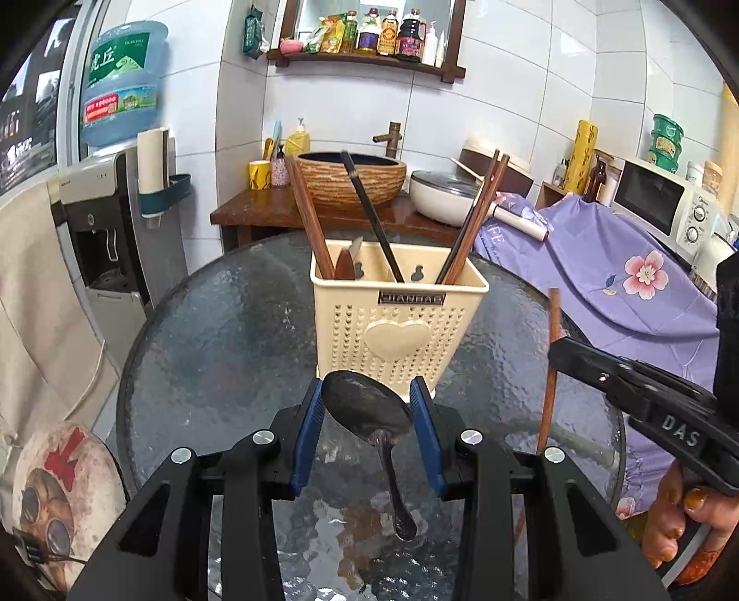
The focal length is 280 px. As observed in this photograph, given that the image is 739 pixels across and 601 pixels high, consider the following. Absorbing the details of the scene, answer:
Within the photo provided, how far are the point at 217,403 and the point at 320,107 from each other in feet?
3.663

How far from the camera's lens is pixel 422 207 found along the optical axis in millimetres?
791

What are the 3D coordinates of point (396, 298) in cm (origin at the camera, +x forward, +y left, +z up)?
(20.8, -2.0, 0.9)

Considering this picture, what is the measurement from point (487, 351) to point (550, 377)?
0.841 ft

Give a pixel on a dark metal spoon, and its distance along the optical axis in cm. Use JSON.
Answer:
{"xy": [370, 419], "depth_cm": 12.3}

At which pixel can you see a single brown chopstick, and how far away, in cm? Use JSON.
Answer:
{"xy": [549, 402], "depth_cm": 14.3}

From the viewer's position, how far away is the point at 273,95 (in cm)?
85.8

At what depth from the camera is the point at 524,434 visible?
27.7 centimetres

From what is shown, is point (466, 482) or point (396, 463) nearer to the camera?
point (466, 482)

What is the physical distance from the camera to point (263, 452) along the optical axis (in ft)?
0.229

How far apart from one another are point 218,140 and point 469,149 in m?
0.851

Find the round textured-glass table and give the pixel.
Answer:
[217,338]

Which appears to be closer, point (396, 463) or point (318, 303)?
point (318, 303)

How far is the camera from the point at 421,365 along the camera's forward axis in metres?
0.268

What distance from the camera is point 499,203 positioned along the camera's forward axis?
796 mm

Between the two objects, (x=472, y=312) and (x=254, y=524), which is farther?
(x=472, y=312)

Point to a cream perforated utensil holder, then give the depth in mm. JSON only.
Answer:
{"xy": [400, 324], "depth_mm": 226}

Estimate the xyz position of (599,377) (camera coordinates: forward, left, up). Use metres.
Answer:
(0.108, -0.119, -0.035)

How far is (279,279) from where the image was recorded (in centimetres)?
47.3

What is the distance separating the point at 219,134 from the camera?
2.116 ft

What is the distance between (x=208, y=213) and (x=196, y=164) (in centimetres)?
17.4
